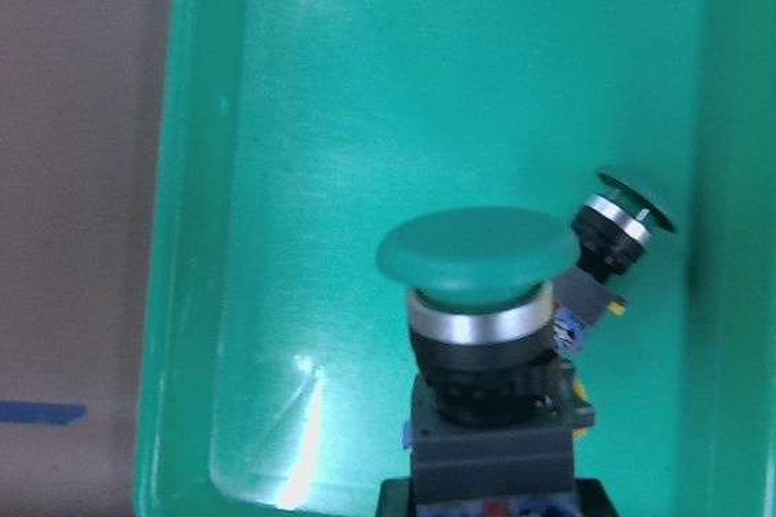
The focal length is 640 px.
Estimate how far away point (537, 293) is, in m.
0.129
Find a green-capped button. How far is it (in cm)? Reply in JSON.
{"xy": [475, 259], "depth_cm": 12.3}
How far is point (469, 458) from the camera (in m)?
0.130
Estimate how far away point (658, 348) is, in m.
0.262
